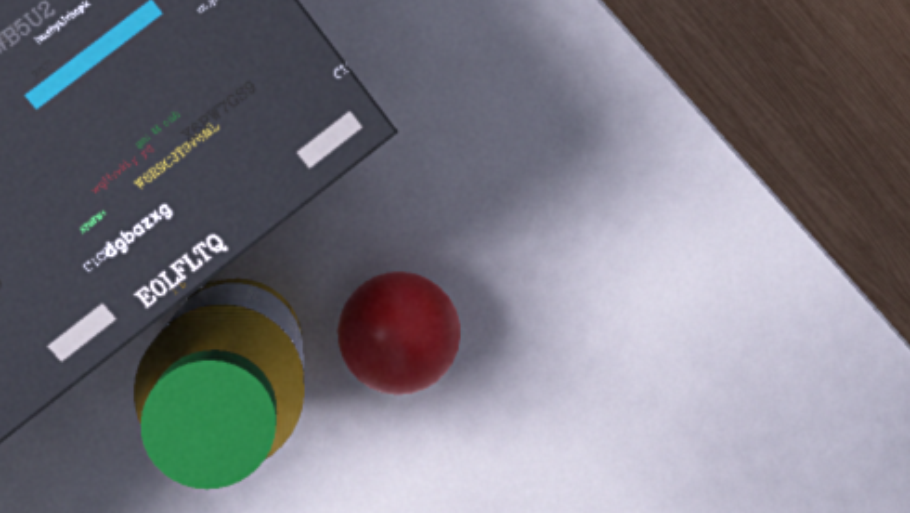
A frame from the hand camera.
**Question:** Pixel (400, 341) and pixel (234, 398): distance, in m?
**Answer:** roughly 0.078 m

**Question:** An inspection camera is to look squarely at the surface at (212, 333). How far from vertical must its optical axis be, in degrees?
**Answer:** roughly 67 deg

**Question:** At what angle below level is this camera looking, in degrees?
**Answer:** roughly 79 deg

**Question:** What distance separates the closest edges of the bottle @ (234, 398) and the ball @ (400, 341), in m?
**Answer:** roughly 0.011 m

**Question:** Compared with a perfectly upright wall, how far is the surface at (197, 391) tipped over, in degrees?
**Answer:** roughly 90 deg

